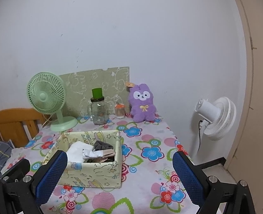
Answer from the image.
Subtracting the depth of the dark grey cloth at (103, 145) from that of the white floor fan at (214, 116) gives 11.5 in.
The white folded cloth at (77, 152) has a depth from the camera of 12.4 in.
Seen from the camera, the pale yellow fabric box at (97, 175) lies at a depth of 10.1 in.
The spot at (137, 161) has a depth from the camera of 15.2 in.
The depth at the purple plush rabbit at (142, 102) is 26.0 in.
